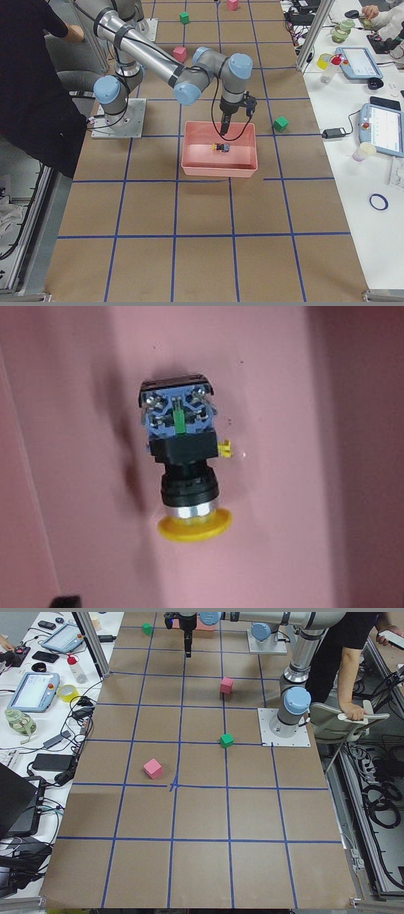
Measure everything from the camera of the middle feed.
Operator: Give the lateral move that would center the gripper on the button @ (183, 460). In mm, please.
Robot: Best guess: 21 mm to the left.
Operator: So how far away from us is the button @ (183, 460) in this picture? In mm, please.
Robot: Around 251 mm.
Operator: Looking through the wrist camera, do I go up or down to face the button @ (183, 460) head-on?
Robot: Move the hand up.
